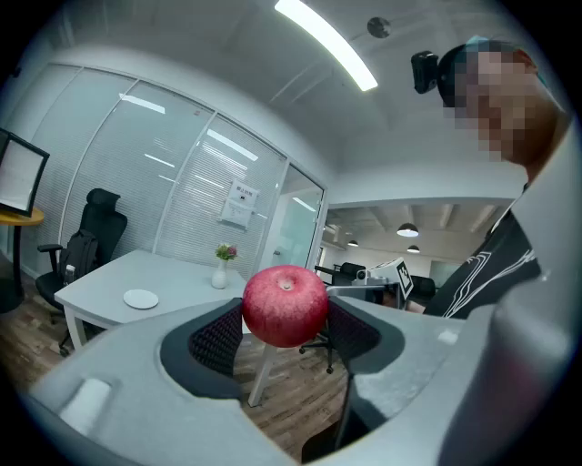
Is point [221, 219] located more distant from the camera compared to point [306, 210]? Answer: No
Can the camera see the apple right now? Answer: Yes
